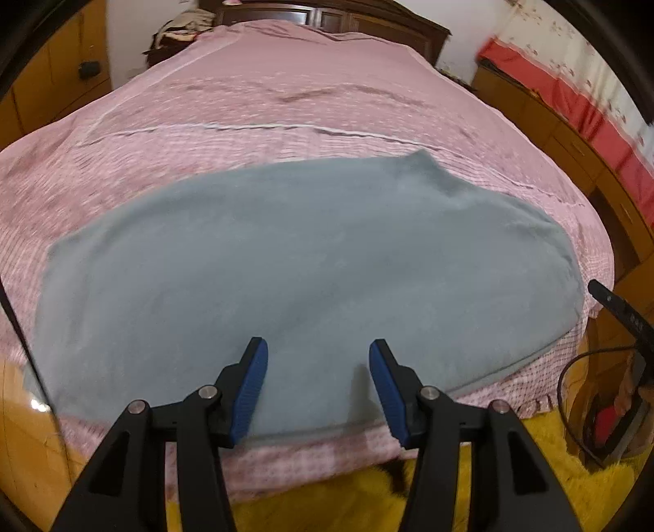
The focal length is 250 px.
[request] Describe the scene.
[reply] A grey cloth is spread over a bed with a pink patterned cover and a dark wooden headboard. Black gripper jaws with blue pads reach in from the bottom, and there is wooden furniture on both sides. A fuzzy yellow rug lies on the floor, and a hand holding a black device is visible at the right.
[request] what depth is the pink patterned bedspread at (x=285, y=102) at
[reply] 0.264 m
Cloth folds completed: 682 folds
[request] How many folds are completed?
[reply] 682 folds have been completed.
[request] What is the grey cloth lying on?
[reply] A bed with a pink cover
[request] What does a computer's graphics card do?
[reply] It processes and produces the images shown on the screen.
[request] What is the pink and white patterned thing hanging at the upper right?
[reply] A curtain
